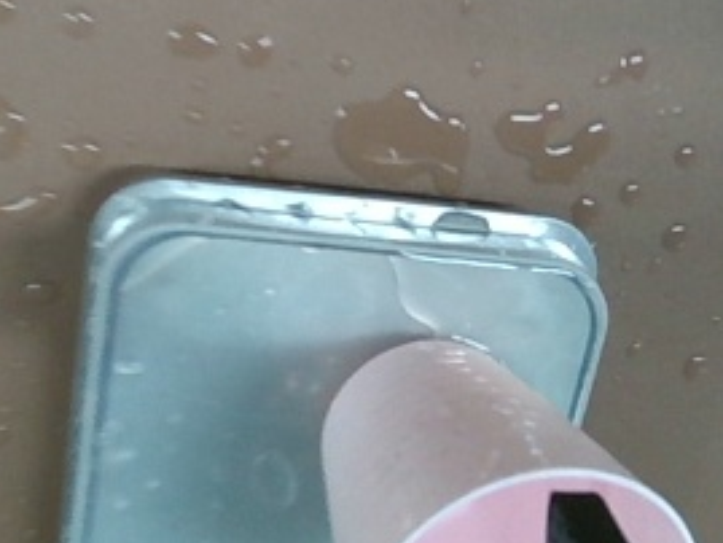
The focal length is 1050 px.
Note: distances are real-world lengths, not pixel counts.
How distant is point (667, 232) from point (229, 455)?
6.11 inches

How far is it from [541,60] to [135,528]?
0.18 meters

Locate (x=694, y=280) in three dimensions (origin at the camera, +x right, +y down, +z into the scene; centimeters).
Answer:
(10.8, 0.2, 34.8)

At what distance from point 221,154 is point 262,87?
0.02m

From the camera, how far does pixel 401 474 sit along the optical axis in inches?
9.30

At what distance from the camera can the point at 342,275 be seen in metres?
0.28

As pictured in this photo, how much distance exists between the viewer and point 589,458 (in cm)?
22.8

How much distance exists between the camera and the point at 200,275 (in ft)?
0.90

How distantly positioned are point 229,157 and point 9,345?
0.09 metres

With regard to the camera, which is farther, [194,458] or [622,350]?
[622,350]

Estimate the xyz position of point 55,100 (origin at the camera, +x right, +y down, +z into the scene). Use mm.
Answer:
(-86, -48, 285)

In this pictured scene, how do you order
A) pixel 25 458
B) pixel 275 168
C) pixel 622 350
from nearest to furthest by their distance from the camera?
pixel 275 168, pixel 25 458, pixel 622 350

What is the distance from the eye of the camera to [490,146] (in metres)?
0.32

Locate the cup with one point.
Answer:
[474, 506]

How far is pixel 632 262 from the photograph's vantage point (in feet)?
1.12

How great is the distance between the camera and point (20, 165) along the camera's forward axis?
29.1cm

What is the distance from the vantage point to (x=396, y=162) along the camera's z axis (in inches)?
12.27

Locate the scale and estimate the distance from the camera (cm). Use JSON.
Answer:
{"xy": [221, 415], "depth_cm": 28.9}

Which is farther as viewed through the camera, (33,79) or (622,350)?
(622,350)
